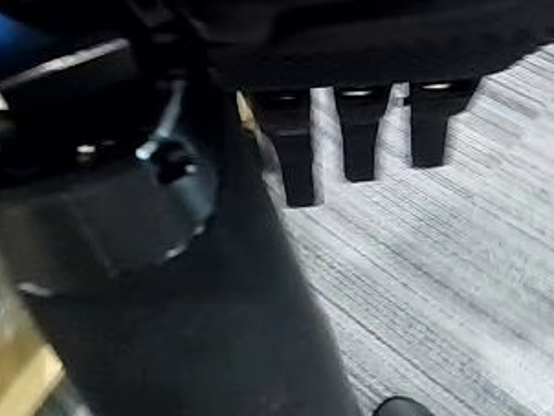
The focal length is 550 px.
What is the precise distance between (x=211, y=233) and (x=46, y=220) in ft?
0.056

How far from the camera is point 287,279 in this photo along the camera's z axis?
7.3 cm

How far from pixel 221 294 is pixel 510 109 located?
26.18 inches

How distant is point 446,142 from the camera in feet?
0.456

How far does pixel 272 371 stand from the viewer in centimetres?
7.1

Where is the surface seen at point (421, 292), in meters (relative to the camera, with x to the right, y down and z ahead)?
(0.162, 0.093, 0.608)

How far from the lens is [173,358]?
0.214 ft

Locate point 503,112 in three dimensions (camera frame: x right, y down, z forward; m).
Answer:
(0.272, -0.115, 0.651)

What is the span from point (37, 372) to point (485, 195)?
0.519 metres

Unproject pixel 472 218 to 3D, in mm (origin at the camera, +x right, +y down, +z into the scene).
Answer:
(224, 12, 620)

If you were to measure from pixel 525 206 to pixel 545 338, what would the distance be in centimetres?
14.6

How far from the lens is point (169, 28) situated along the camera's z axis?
0.179 feet

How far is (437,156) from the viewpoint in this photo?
14.1 centimetres

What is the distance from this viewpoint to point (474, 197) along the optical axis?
24.69 inches

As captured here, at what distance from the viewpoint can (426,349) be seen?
1.922 feet

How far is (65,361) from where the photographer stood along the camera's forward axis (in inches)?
2.68

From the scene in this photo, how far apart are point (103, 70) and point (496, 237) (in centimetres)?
60.8
